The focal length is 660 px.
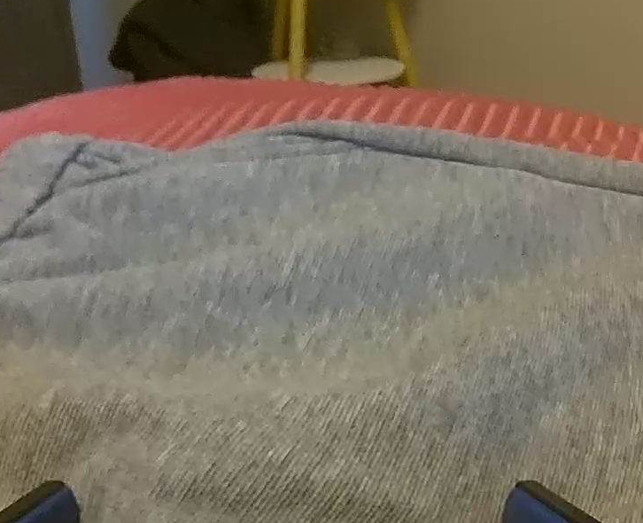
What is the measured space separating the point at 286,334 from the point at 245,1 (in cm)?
183.9

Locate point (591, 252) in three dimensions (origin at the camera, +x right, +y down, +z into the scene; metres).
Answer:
(0.086, -0.004, 0.201)

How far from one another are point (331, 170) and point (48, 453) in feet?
0.534

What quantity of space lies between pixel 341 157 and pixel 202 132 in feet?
0.322

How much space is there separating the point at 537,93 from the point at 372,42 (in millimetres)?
494

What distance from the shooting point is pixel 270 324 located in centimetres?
17.6

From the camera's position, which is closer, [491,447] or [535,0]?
[491,447]

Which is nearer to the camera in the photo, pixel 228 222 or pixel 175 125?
pixel 228 222

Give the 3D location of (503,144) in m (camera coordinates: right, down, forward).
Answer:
(0.077, -0.050, 0.272)

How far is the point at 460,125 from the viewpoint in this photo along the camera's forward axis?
0.322 meters

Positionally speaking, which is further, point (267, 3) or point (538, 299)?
point (267, 3)

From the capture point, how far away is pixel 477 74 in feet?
5.708

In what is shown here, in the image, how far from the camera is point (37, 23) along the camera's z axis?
240.7cm

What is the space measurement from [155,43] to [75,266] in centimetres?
169.3

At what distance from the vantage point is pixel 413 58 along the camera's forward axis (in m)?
1.817

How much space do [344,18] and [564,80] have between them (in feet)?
2.152

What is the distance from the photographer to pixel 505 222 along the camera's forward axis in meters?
0.219

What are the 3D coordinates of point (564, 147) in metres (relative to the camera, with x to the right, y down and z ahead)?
(0.111, -0.054, 0.287)

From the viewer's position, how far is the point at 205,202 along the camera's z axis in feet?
0.788

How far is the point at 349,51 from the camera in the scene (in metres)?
1.865

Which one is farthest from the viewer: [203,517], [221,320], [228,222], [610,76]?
[610,76]

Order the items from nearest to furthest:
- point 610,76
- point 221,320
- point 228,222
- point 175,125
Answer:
point 221,320, point 228,222, point 175,125, point 610,76

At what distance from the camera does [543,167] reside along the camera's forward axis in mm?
261
